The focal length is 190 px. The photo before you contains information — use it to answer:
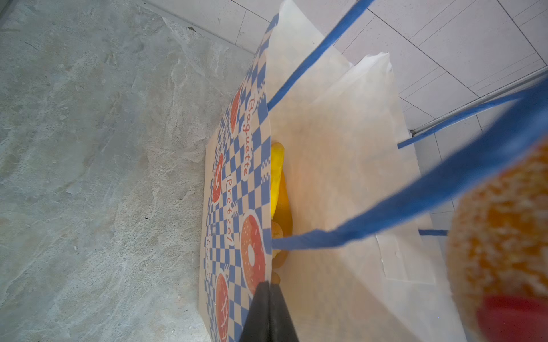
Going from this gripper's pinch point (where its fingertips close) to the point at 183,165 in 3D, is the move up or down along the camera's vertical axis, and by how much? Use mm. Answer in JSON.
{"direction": "up", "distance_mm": 73}

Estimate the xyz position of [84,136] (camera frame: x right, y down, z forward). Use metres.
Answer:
(-0.285, -0.061, 0.298)

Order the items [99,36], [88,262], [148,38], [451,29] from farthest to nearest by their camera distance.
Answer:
1. [451,29]
2. [148,38]
3. [99,36]
4. [88,262]

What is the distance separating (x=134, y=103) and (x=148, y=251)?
24.3 cm

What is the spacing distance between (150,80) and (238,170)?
35.1 centimetres

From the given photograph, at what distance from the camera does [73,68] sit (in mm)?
316

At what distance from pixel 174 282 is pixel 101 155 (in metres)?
0.221

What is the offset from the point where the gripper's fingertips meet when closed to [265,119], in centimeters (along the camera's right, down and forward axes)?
(0.0, -8.1, 1.2)

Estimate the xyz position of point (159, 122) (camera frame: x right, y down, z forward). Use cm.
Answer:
(-19.9, -9.7, 35.5)

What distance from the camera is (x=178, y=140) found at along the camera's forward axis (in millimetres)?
361

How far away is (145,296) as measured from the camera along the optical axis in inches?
11.09

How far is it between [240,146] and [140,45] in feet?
1.314

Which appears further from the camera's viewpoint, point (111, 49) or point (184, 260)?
point (111, 49)

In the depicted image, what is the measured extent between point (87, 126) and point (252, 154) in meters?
0.339

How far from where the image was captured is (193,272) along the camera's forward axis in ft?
1.038

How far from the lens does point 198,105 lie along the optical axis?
0.398 metres

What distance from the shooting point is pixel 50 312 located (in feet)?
0.776

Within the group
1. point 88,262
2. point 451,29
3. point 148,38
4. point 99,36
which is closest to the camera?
point 88,262

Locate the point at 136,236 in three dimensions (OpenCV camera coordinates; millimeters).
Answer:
(-201, 85, 295)

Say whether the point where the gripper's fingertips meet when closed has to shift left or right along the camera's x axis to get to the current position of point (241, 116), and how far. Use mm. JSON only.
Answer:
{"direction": "left", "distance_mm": 18}

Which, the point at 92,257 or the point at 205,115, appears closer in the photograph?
the point at 92,257

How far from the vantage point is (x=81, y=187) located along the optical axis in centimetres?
28.1

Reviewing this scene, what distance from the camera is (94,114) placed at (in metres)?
0.312

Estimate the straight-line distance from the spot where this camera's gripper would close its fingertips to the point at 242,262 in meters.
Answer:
0.028

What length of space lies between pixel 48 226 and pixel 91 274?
8.3 cm

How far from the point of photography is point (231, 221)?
142mm

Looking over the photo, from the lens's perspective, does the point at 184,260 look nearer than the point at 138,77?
Yes
